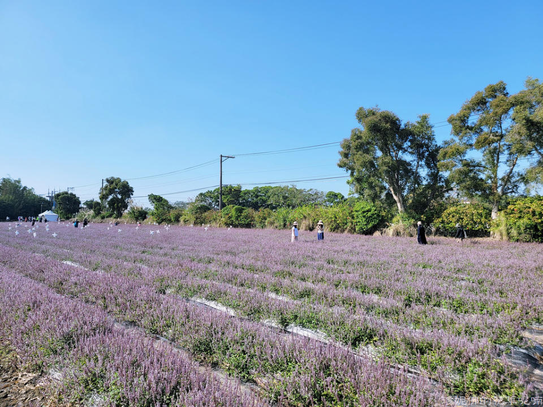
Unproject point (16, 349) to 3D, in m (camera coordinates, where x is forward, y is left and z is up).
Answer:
(2.60, 2.36, -1.35)

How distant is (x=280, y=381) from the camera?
6.67 feet

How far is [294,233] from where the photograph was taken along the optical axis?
45.6 ft

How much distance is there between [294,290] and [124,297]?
251 centimetres

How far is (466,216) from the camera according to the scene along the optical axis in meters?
15.6

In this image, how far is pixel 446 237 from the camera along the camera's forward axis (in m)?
16.9

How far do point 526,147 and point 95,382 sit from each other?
19709mm

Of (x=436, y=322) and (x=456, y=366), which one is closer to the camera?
(x=456, y=366)

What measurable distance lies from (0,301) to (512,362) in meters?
5.89

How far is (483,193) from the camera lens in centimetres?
1659

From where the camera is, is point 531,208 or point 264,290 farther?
point 531,208

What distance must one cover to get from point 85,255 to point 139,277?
4.27m

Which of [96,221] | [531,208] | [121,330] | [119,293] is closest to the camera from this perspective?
[121,330]

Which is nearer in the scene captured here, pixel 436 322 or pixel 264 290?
pixel 436 322

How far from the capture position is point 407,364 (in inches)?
89.7

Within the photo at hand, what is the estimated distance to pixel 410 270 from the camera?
629 cm

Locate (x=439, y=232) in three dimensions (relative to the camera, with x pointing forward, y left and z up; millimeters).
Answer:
(17703, -10609, -1837)

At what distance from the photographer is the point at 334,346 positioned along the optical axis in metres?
2.46

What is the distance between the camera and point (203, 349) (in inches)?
103

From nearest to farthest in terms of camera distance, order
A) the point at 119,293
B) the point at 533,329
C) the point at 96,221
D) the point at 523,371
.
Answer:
the point at 523,371 < the point at 533,329 < the point at 119,293 < the point at 96,221

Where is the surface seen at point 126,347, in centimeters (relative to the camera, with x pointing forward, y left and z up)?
(239, 123, -123)

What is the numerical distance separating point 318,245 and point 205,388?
10.3 m

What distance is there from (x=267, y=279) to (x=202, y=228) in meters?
22.0
